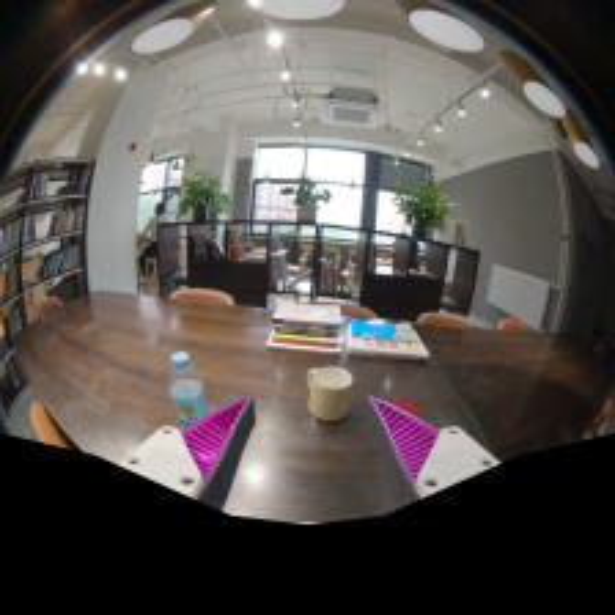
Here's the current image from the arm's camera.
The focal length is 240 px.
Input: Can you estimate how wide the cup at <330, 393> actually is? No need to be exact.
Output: 8 cm
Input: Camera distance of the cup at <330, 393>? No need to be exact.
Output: 44 cm
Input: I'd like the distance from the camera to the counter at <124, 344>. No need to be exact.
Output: 64 cm
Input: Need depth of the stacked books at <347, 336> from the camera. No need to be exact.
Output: 83 cm
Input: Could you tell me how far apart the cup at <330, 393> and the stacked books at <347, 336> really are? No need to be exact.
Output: 40 cm
